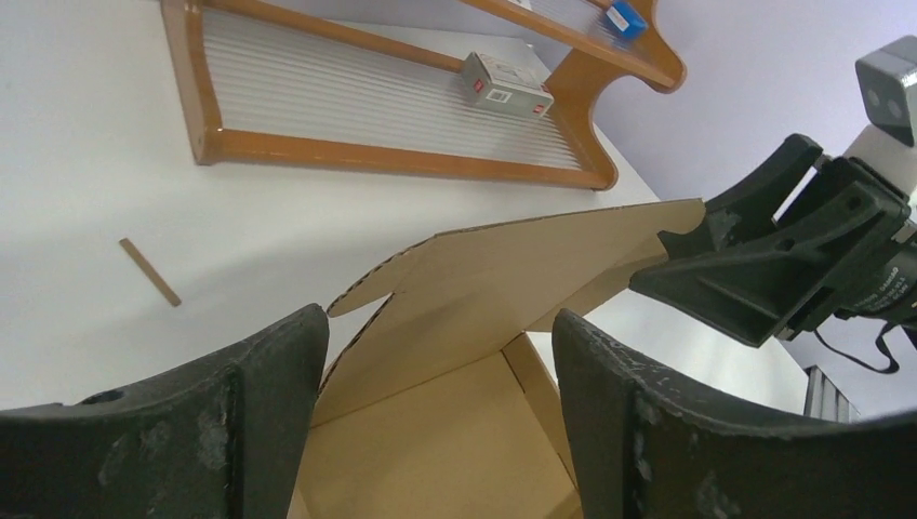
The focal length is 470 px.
1. If the robot shifts sideways to the camera's right, does it go away from or toward the thin stick at <149, 271>?
away from
2. Which side of the lid at <519, 269> would I tap, left or right as seen in the image, to move it closer to the thin stick at <149, 271>?
right
